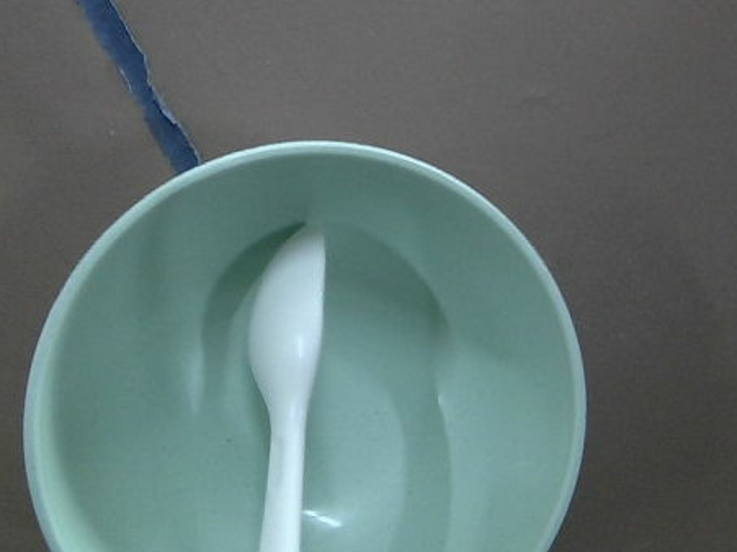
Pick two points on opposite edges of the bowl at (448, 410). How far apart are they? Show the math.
Actual size ≈ 13.4 cm
Edges: (26, 398), (584, 398)
Size in the image = 584 - 26 = 558 px
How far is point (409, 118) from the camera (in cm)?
23.7
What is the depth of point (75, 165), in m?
0.223
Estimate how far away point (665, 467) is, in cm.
25.7
